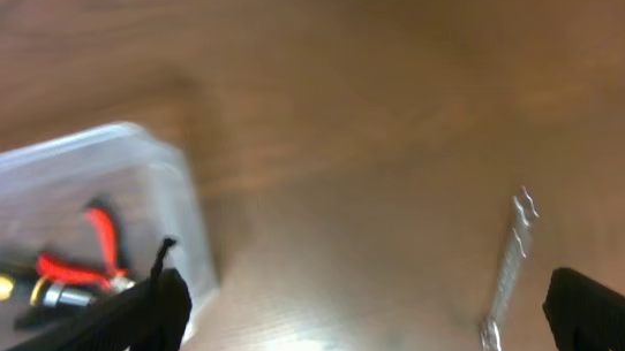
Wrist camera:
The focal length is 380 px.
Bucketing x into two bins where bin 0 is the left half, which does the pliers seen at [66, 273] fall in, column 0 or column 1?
column 0
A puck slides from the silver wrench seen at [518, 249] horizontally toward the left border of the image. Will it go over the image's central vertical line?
yes
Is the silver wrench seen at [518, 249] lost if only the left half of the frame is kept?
yes
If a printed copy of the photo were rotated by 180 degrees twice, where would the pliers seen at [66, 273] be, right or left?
left
